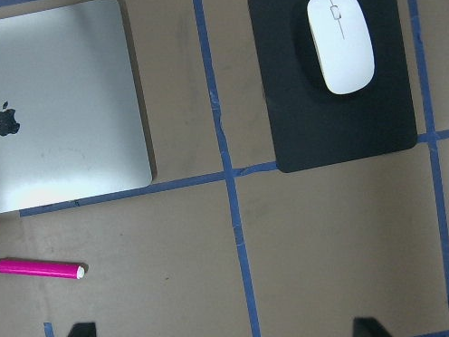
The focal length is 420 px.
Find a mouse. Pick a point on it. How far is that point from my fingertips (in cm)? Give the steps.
Where the fingertips would meet: at (222, 329), depth: about 16.0 cm
Mouse: at (337, 21), depth: about 45.3 cm
Forward = object depth - fingertip depth = 45.3 - 16.0 = 29.3 cm
Right of the fingertips: about 14.5 cm
Down from the fingertips: about -22.6 cm
Total distance = sqrt(forward^2 + right^2 + down^2) = sqrt(29.3^2 + 14.5^2 + (-22.6)^2) = 39.7 cm
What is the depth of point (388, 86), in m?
0.481
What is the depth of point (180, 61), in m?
0.479
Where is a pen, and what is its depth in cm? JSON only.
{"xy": [4, 265], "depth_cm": 49.8}
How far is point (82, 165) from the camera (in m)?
0.488
